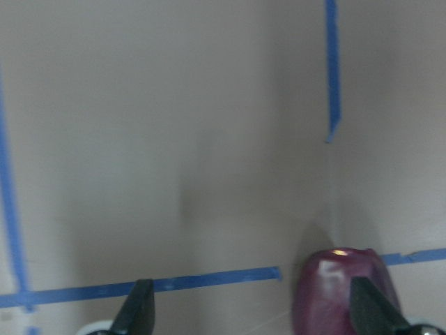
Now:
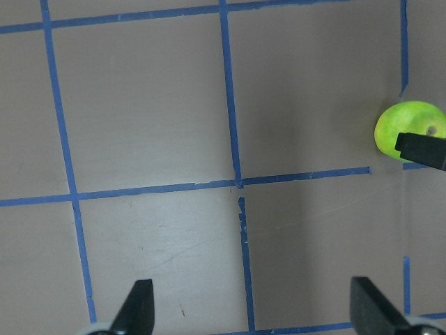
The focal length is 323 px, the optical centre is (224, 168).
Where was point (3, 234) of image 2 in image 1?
out of view
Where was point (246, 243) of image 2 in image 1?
out of view
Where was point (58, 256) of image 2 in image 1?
out of view
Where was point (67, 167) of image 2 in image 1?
out of view
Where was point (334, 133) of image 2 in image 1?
[212, 204]
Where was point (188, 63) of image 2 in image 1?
out of view
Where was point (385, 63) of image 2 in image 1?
[302, 81]
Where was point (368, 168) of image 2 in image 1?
[273, 267]
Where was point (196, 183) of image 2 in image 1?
out of view
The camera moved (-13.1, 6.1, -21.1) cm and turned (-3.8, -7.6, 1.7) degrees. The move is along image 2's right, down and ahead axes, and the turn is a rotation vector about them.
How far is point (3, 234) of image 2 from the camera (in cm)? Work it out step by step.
Same point in image 1: out of view, so can't triangulate
Depth: about 47.3 cm
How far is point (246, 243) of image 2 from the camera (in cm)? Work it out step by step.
Same point in image 1: out of view, so can't triangulate
Depth: about 47.8 cm
